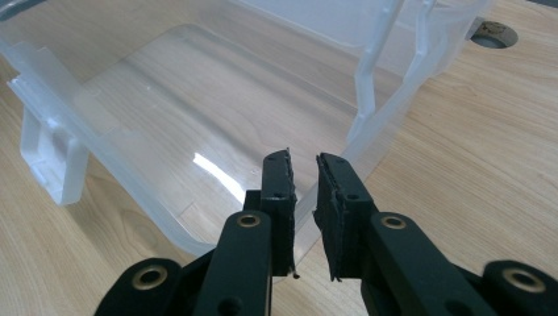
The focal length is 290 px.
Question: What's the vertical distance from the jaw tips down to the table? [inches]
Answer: 4.1

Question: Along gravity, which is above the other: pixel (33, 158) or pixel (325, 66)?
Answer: pixel (33, 158)

